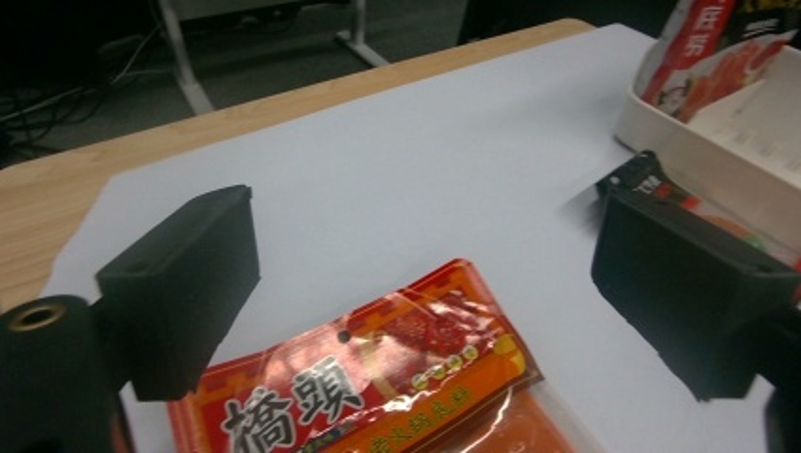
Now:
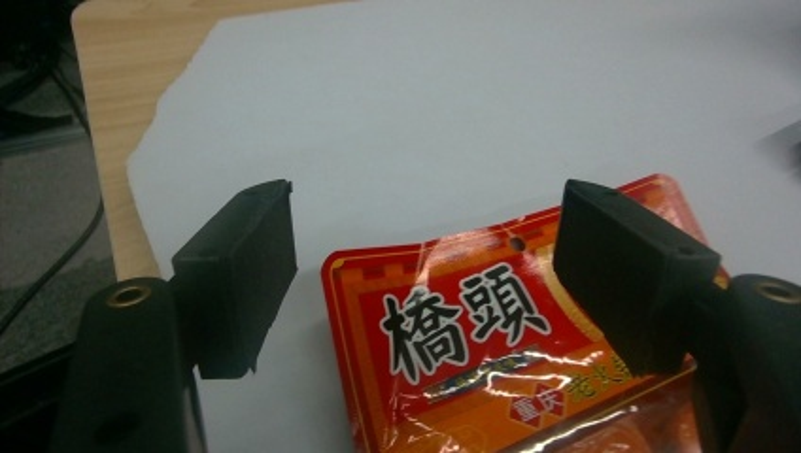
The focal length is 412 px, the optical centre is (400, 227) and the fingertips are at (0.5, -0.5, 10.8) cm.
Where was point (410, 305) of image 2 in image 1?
[251, 404]
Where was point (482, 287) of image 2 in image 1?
[311, 379]
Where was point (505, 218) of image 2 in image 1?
[337, 315]
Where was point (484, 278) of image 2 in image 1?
[313, 371]
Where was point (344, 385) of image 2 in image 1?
out of view
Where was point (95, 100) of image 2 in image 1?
[3, 263]
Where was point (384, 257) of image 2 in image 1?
[227, 370]
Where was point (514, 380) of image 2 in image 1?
[329, 451]
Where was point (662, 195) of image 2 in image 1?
[461, 276]
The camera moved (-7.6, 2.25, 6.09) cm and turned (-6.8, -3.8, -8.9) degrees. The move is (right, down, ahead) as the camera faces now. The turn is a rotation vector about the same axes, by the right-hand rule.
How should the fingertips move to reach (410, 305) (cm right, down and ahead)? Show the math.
In image 1: (251, 404)
Lens distortion: small
Corrected for the turn = (251, 404) rotated by (6.8, 3.8, 8.9) degrees = (266, 324)
Parallax in x = 266 - 410 = -144 px
Pixels from centre = 266 - 400 = -134 px
Depth = (focal length * move right - pixels from centre * move ahead) / parallax = (412 * (-7.6) - (-134) * 6.09) / (-144) = (-3131.2 - (-816.06)) / (-144) = -2315.14 / (-144) = 16.1 cm
Right of the camera = (x - centre x) * depth / focal length = (410 - 400) * 16.1 / 412 = 0.4 cm
Down from the camera = (y - centre y) * depth / focal length = (305 - 227) * 16.1 / 412 = 3.0 cm
Offset = (right, down, depth) - fingertips = (0.4, 3.0, 16.1) - (0.5, -0.5, 10.8) = (-0.1, 3.5, 5.3) cm
Between the fingers? no
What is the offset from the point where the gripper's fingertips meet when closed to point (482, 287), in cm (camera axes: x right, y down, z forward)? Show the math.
In image 1: (311, 379)
Lens distortion: small
Corrected for the turn = (311, 379) rotated by (6.8, 3.8, 8.9) degrees = (324, 312)
Parallax in x = 324 - 482 = -158 px
Pixels from centre = 324 - 400 = -76 px
Depth = (focal length * move right - pixels from centre * move ahead) / parallax = (412 * (-7.6) - (-76) * 6.09) / (-158) = (-3131.2 - (-462.84)) / (-158) = -2668.36 / (-158) = 16.9 cm
Right of the camera = (x - centre x) * depth / focal length = (482 - 400) * 16.9 / 412 = 3.4 cm
Down from the camera = (y - centre y) * depth / focal length = (287 - 227) * 16.9 / 412 = 2.5 cm
Offset = (right, down, depth) - fingertips = (3.4, 2.5, 16.9) - (0.5, -0.5, 10.8) = (2.9, 3.0, 6.1) cm
Between the fingers? no
